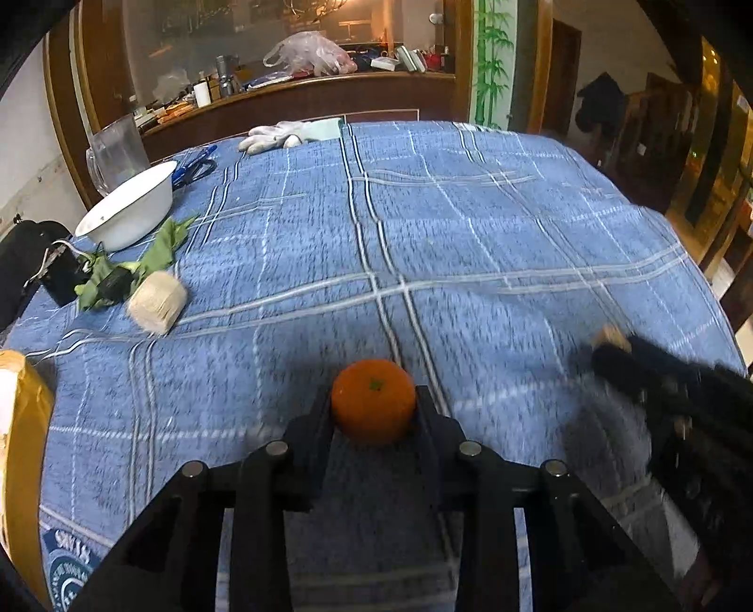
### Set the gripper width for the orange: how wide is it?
31 millimetres

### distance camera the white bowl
203 millimetres

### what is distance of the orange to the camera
104 millimetres

